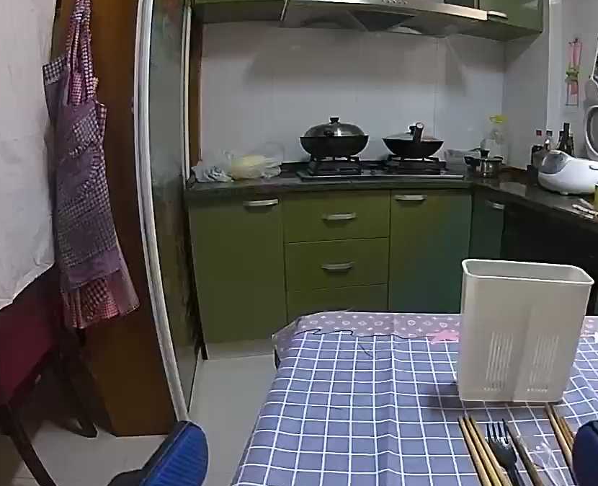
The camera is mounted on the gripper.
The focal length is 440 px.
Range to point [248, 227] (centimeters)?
191.4 centimeters.
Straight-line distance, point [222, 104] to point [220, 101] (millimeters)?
22 millimeters.
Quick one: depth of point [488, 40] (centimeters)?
234.0 centimeters.
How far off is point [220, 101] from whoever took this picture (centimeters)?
229.8 centimeters.
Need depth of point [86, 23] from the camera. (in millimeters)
1134 millimeters.
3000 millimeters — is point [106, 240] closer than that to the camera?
Yes.
